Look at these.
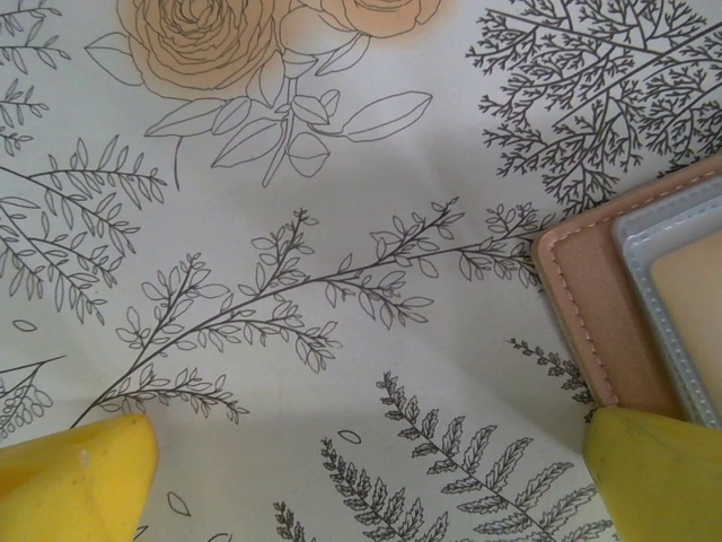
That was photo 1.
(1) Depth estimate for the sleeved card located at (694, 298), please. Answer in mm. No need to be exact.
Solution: 89
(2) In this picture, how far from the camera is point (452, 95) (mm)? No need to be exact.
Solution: 95
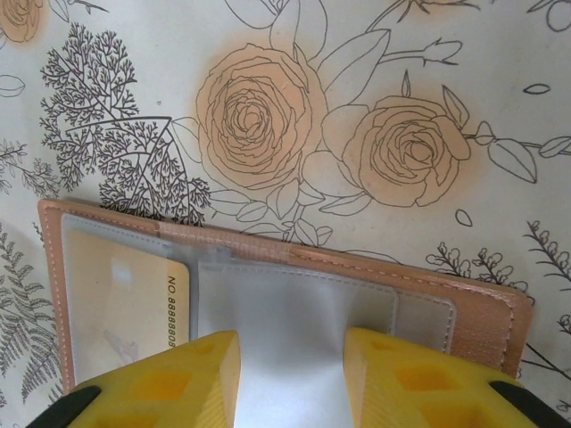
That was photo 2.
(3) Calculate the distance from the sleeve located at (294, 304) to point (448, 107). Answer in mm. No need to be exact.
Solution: 63
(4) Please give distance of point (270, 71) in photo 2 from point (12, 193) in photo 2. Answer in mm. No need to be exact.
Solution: 131
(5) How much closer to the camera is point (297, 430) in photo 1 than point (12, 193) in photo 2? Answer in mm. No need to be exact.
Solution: 51
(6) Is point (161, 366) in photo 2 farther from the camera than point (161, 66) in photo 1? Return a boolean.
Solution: False
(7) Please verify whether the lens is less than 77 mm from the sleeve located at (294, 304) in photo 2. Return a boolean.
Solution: False
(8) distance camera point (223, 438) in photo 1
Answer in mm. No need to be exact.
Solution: 99
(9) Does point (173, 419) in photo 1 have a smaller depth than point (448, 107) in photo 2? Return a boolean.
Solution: False
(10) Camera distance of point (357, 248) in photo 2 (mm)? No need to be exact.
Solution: 92
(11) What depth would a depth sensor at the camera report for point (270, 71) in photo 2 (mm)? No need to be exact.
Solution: 92
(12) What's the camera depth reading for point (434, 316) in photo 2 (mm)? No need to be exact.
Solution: 85
